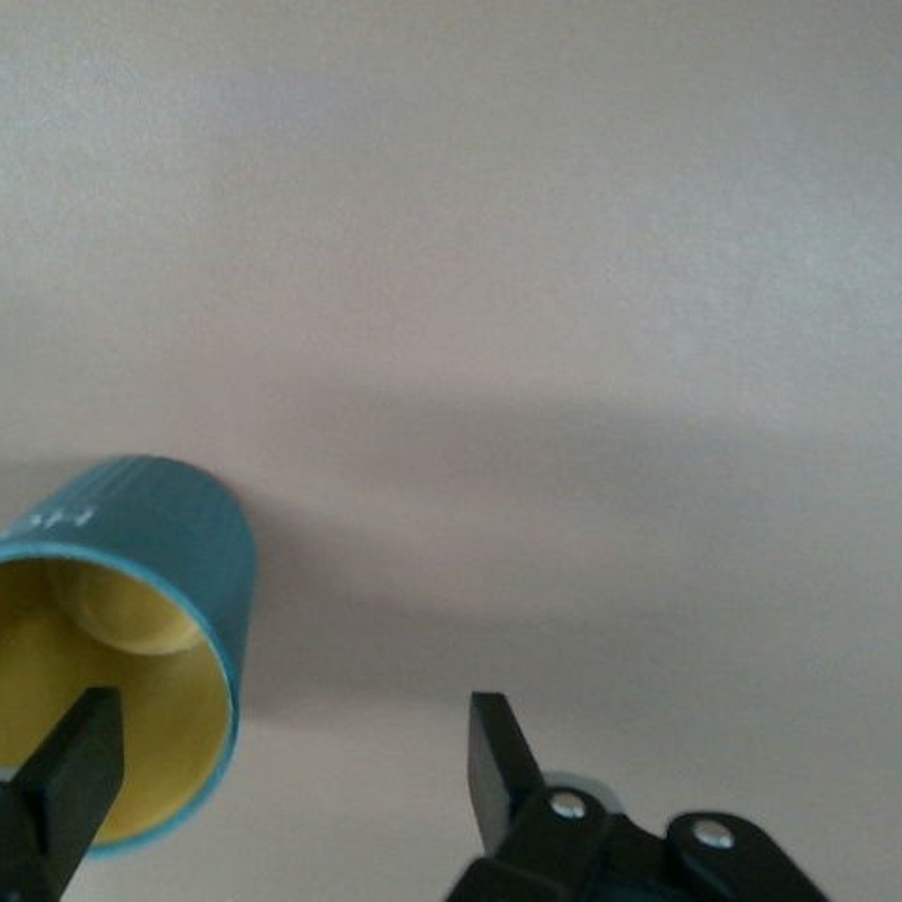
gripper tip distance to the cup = 119 millimeters
